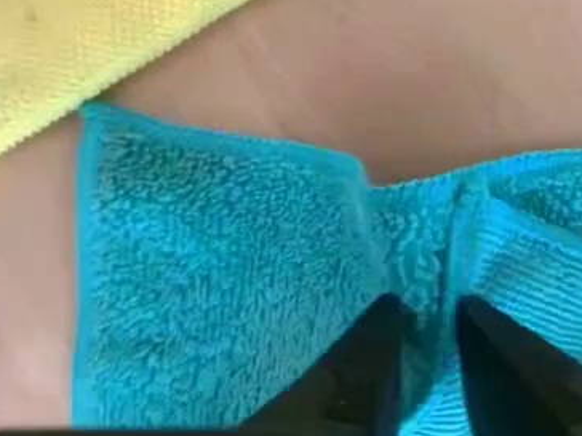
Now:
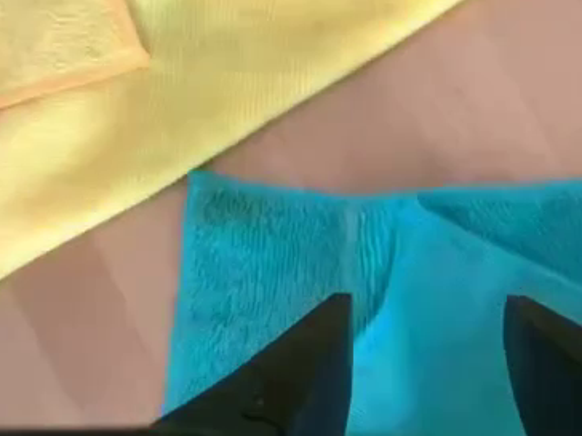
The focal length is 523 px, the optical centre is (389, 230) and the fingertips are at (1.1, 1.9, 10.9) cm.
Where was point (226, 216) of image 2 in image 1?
[151, 183]
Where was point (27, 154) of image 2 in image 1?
out of view
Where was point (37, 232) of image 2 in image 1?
out of view
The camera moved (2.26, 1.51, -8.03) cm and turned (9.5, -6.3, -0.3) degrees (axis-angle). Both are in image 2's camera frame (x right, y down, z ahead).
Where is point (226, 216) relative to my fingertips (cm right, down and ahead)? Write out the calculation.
Match in image 1: (151, 183)
Lens distortion: small
Without the rotation = (151, 183) rotated by (-9.5, 6.3, 0.3) degrees = (218, 269)
Parallax in y = 269 - 216 = 53 px
Pixels from centre = 269 - 230 = 39 px
Depth = (focal length · move down - pixels from centre · move ahead) / parallax = (523 · 1.51 - 39 · (-8.03)) / 53 = (789.73 - (-313.17)) / 53 = 1102.9 / 53 = 20.8 cm
Right of the camera = (x - centre x) · depth / focal length = (226 - 389) · 20.8 / 523 = -6.5 cm
Down from the camera = (y - centre y) · depth / focal length = (216 - 230) · 20.8 / 523 = -0.6 cm
Offset = (right, down, depth) - fingertips = (-6.5, -0.6, 20.8) - (1.1, 1.9, 10.9) = (-7.6, -2.5, 9.9) cm
Would the fingertips close on that exact spot? no
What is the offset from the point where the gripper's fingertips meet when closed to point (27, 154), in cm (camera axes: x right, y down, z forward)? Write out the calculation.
Match in image 1: out of view, so can't triangulate
Depth by eye ≈ 21.3 cm
Right of the camera ≈ -14.9 cm
Down from the camera ≈ -3.1 cm
Offset = (right, down, depth) - fingertips = (-14.9, -3.1, 21.3) - (1.1, 1.9, 10.9) = (-16.0, -5.0, 10.4) cm
Would the fingertips close on that exact spot? no
